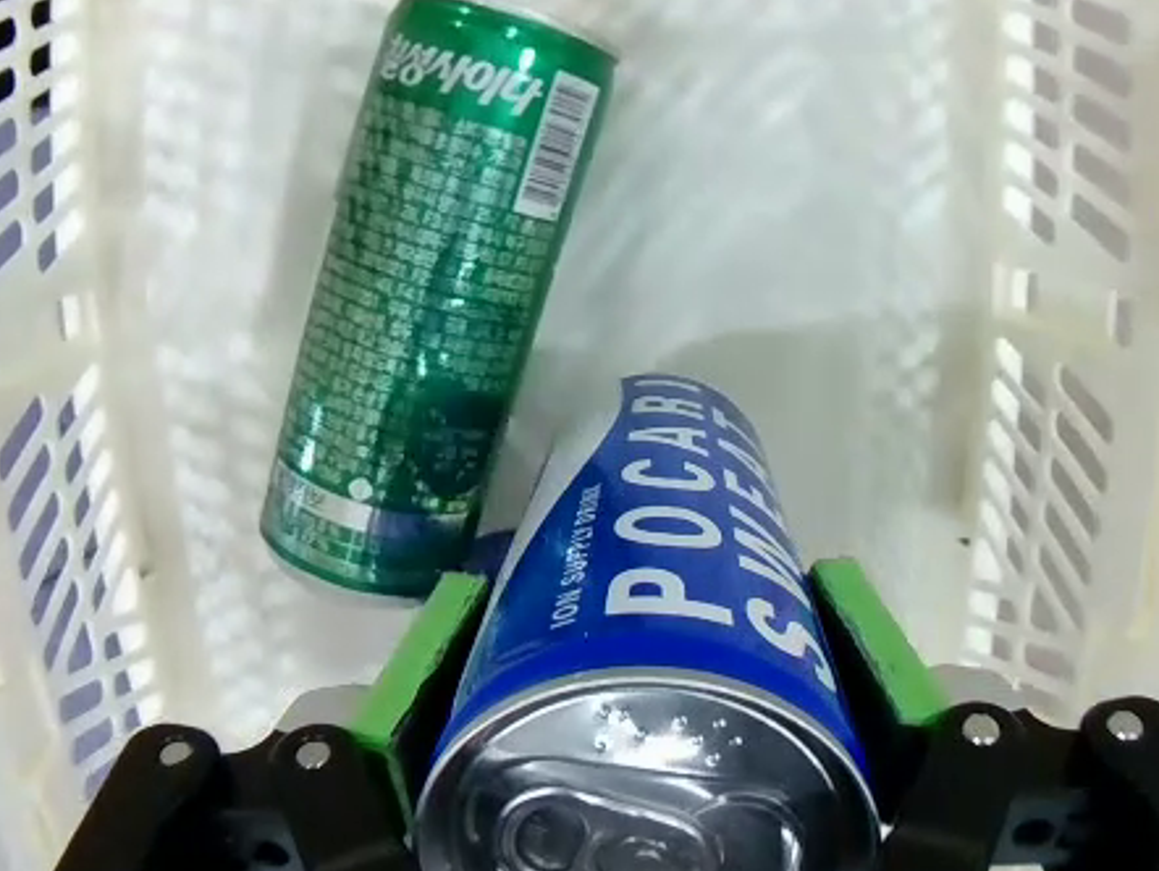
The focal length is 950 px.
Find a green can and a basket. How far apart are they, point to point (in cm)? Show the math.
Green can: at (489, 93), depth: about 17.9 cm
Basket: at (1050, 158), depth: about 20.9 cm
Gap across the image: about 12.6 cm
Depth gap = 20.9 - 17.9 = 3.0 cm
Distance = sqrt(gap across the image^2 + depth gap^2) = sqrt(12.6^2 + 3.0^2) = 13.0 cm
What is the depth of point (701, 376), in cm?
24.6
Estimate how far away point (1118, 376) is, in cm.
18.5
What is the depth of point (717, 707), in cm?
9.6
